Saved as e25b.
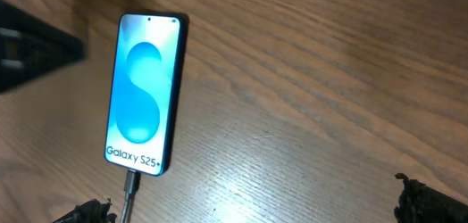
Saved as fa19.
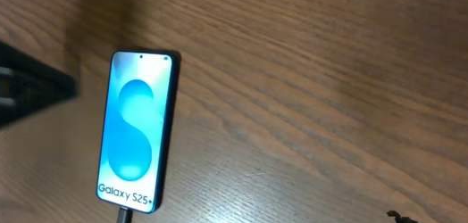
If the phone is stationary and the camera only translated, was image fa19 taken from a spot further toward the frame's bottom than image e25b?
No.
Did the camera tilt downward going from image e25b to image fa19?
No.
